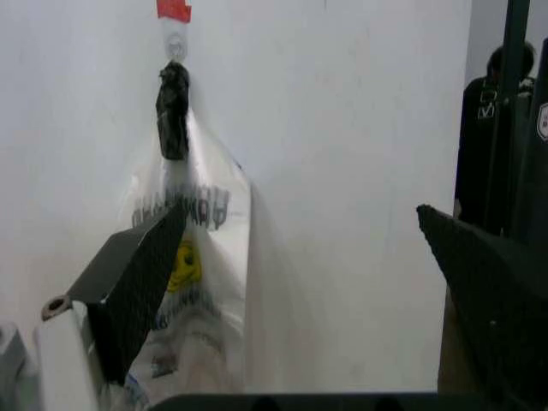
- How far away from the viewer does the surface at 224,217 sit in cm? No need to be exact. Format: JSON
- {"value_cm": 48}
- please estimate depth for the surface at 381,324
I need it in cm. No need to be exact. Format: JSON
- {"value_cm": 56}
- Could you tell me how far apart the surface at 172,354 and the surface at 363,46 really are in cm? No need to be exact. Format: JSON
- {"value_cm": 53}
- What is the distance between the camera and the surface at 172,354 in cm? No need to be exact. Format: JSON
- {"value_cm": 50}
